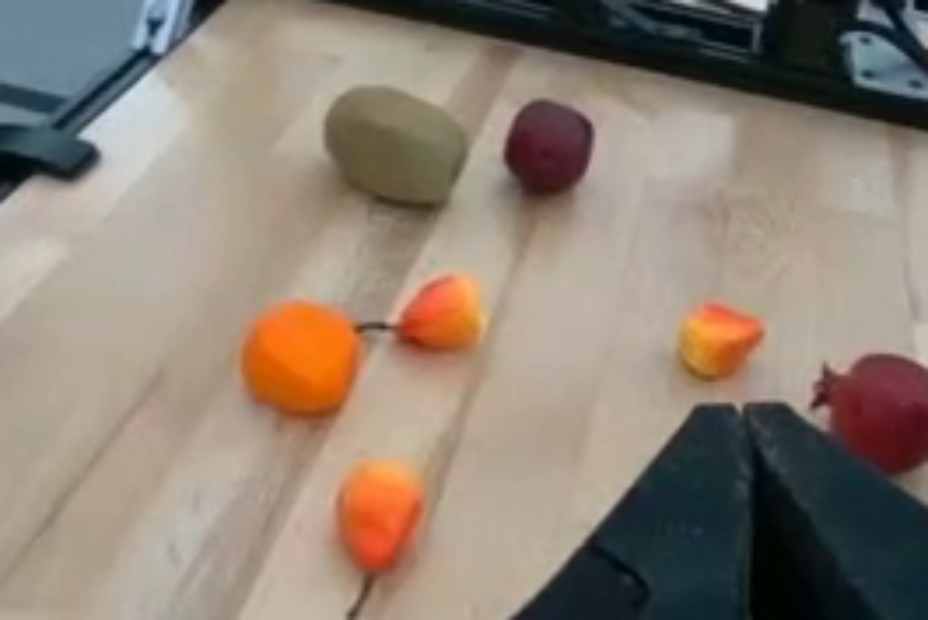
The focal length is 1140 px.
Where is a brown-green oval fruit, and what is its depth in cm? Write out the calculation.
Location: (397, 145)
Endpoints: (328, 112), (456, 176)
Span in pixels = √((456 − 328)² + (176 − 112)²) = 143 px
Real span ≈ 6.9 cm
Depth = focal length × real span / span in pixels = 1140 × 6.9 / 143 = 55.0 cm
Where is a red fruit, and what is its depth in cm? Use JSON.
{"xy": [880, 394], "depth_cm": 44.4}
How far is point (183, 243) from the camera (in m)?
0.50
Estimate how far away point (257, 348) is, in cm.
42.3
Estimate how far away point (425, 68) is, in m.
0.68
